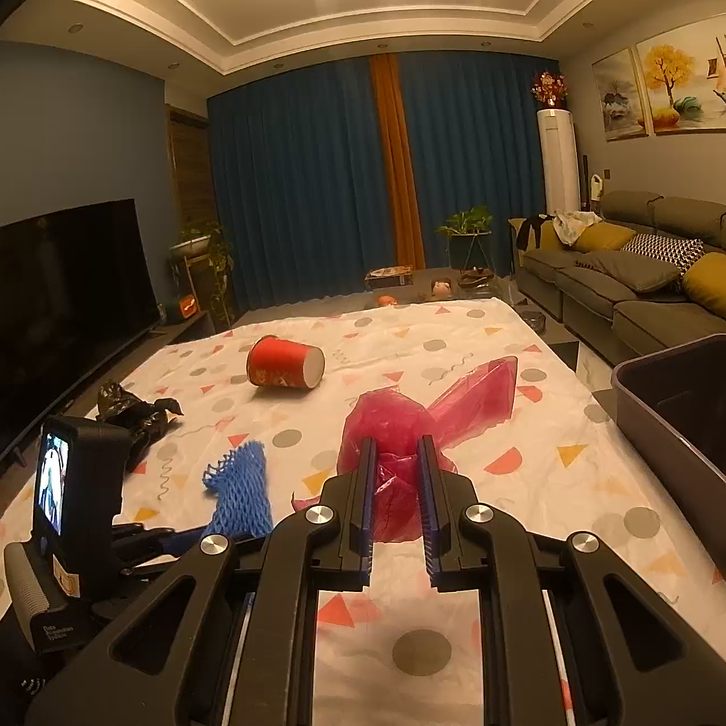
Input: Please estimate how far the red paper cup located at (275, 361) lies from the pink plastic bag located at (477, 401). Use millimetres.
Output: approx 313 mm
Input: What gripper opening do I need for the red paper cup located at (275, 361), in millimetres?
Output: Somewhere near 57 mm.
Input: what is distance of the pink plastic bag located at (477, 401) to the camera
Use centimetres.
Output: Its depth is about 14.2 cm.
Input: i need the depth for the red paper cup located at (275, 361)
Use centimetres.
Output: The depth is 39.8 cm.
